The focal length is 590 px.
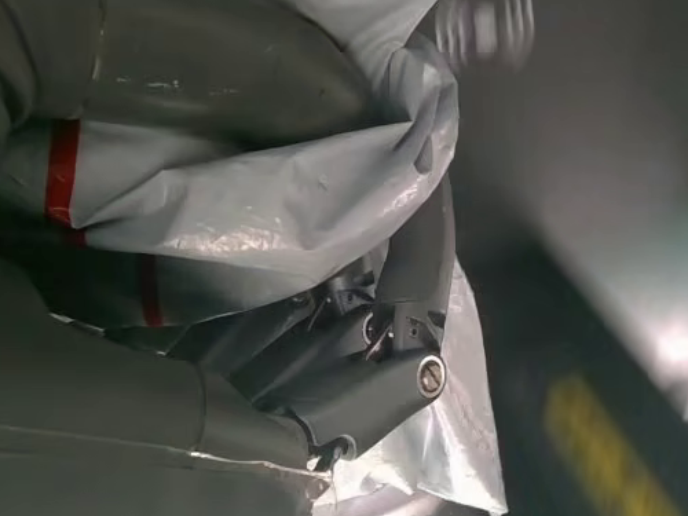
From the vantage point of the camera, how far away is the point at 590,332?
0.342 m

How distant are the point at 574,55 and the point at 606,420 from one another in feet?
0.659

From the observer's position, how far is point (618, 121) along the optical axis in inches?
14.72

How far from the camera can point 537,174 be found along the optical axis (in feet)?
1.240

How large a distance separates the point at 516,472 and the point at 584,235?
22.7cm

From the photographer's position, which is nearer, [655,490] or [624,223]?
[655,490]

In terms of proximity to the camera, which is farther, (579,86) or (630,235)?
(630,235)

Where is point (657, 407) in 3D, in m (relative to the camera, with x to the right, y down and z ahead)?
(0.168, 0.081, 0.304)

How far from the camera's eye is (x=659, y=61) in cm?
35.0

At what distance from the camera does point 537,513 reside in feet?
0.900

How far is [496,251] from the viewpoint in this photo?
39.6 centimetres

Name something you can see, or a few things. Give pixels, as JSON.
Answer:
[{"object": "grey wrap", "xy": [267, 183]}]

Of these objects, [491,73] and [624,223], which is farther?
[624,223]

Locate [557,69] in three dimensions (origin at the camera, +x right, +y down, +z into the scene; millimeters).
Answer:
(121, -106, 324)

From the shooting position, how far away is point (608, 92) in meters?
0.353

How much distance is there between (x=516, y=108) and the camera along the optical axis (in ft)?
1.091

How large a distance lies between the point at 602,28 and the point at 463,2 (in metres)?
0.096

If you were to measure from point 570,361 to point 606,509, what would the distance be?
3.34 inches
